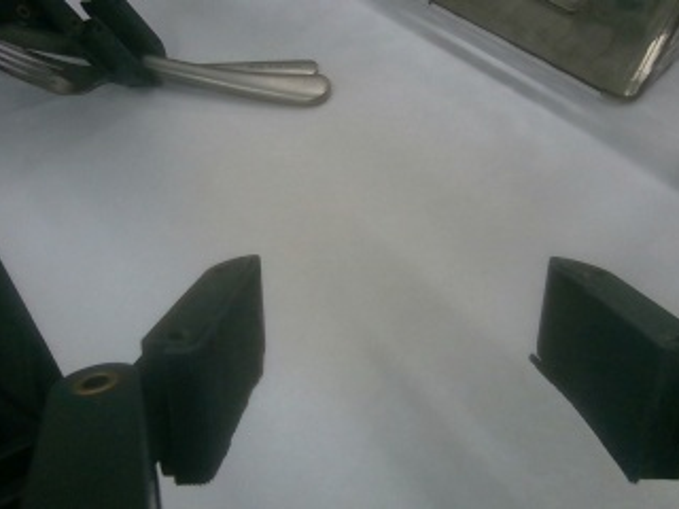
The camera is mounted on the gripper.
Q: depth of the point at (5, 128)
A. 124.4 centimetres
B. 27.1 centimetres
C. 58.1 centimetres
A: B
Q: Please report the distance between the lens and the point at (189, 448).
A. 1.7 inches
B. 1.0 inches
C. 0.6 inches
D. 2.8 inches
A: D
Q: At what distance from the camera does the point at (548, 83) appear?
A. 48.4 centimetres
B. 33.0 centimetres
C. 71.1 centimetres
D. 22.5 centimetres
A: D
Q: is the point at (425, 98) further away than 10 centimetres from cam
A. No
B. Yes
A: B
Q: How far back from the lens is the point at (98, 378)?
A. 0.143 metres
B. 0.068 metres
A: B
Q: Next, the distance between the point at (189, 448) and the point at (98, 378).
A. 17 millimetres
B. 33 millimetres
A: A
